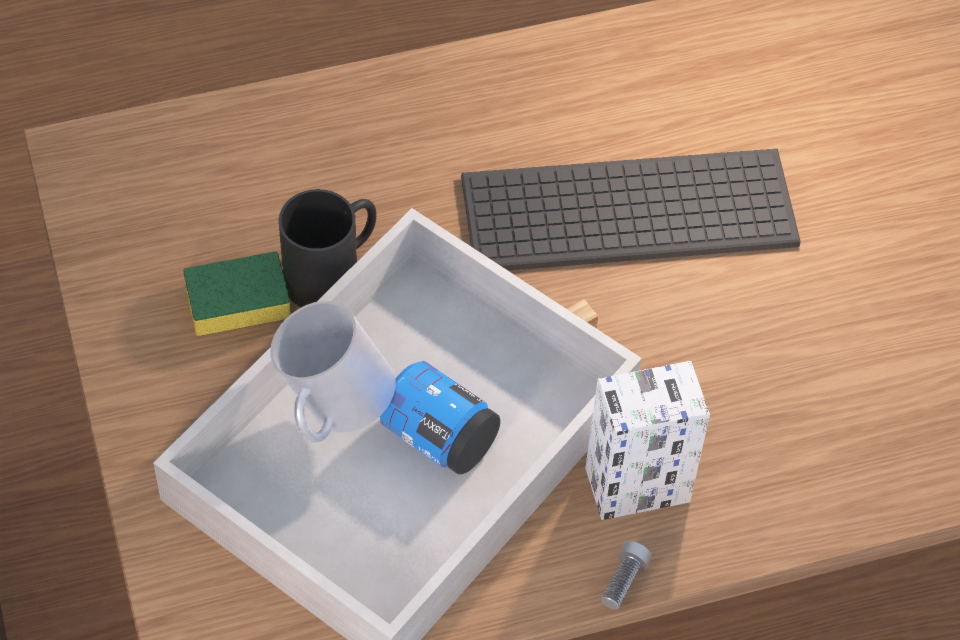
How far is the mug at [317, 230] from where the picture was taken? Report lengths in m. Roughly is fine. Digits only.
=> 2.3
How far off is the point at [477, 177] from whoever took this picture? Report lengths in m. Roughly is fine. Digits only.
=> 2.4
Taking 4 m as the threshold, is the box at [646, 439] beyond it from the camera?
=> No.
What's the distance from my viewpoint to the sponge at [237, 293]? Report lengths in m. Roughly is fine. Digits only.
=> 2.3
